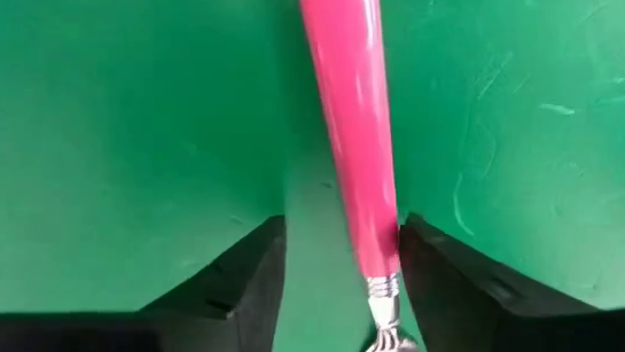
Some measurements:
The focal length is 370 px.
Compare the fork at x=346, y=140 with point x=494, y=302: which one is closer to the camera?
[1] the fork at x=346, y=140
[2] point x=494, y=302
[2]
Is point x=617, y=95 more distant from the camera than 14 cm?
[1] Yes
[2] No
[2]
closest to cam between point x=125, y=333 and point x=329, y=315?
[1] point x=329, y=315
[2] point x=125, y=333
[2]
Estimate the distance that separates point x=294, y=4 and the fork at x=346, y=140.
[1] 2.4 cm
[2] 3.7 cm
[2]
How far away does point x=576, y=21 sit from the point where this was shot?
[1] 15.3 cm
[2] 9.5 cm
[2]
